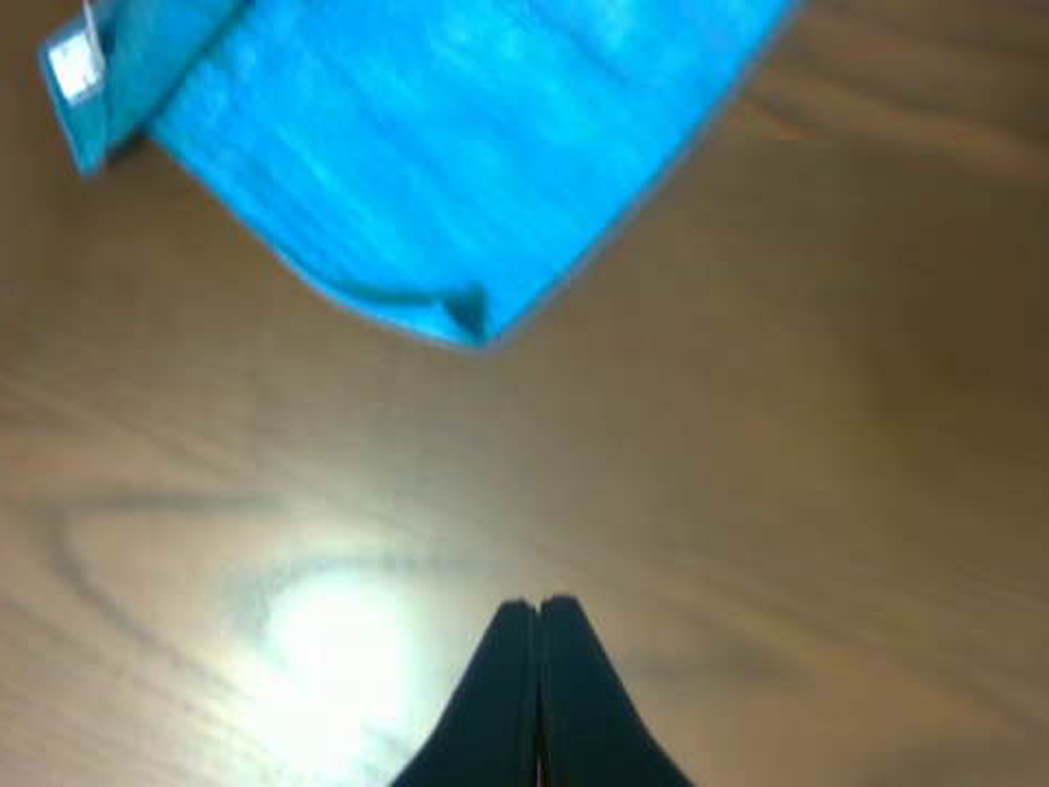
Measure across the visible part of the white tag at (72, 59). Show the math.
Actual size: about 2.4 cm
Edges: (63, 40), (89, 93)
Apparent size = sqrt((89 - 63)^2 + (93 - 40)^2) = 59 px
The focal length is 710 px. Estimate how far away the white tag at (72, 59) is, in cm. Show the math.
Distance = focal length * actual size / apparent size = 710 * 2.4 / 59 = 28.9 cm
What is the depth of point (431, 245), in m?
0.269
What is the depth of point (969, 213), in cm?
24.3
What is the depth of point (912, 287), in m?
0.244
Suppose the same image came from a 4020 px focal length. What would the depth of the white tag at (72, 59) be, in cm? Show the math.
Distance = focal length * actual size / apparent size = 4020 * 2.4 / 59 = 163.5 cm
